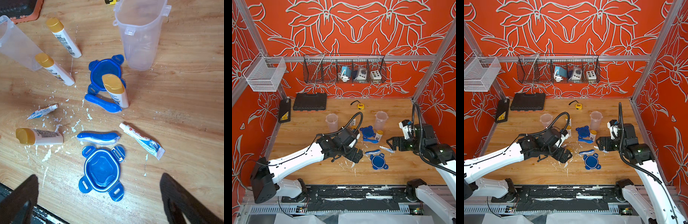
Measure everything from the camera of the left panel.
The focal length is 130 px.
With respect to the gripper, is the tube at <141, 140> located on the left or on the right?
Going by the photo, right.
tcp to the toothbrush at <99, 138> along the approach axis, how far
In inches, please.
6.9in from the fingertips.
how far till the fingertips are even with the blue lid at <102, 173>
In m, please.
Roughly 0.137m.
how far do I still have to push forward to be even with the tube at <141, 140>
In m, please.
Approx. 0.147m.
